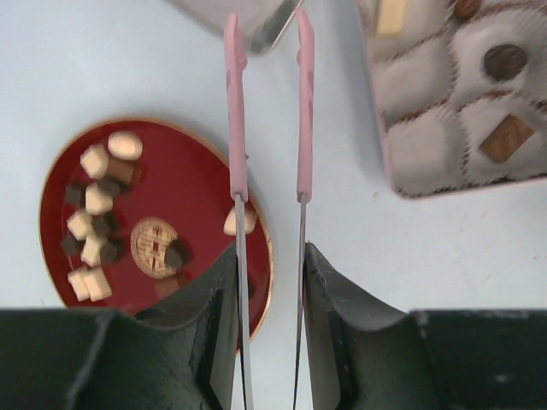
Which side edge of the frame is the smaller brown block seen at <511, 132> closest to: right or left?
Right
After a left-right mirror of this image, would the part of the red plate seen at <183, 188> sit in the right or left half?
Right
